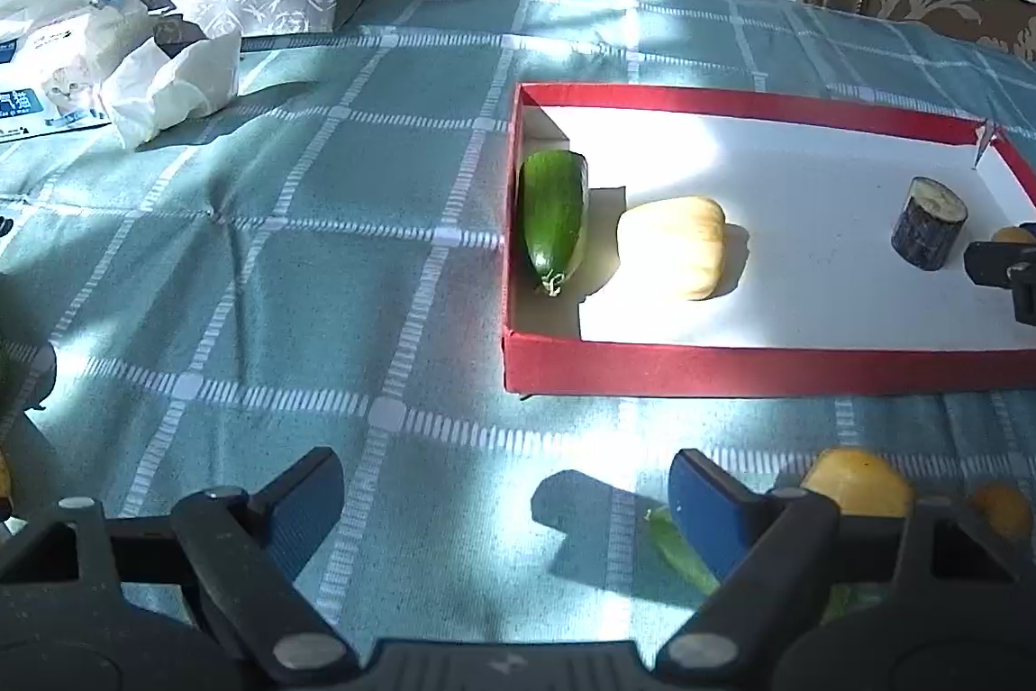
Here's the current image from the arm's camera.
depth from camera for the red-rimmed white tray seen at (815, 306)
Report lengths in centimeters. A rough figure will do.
28
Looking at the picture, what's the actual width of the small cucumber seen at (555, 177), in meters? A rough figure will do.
0.03
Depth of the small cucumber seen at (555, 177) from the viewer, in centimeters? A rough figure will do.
29
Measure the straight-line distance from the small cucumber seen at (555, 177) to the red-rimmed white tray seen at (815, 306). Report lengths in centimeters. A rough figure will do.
13
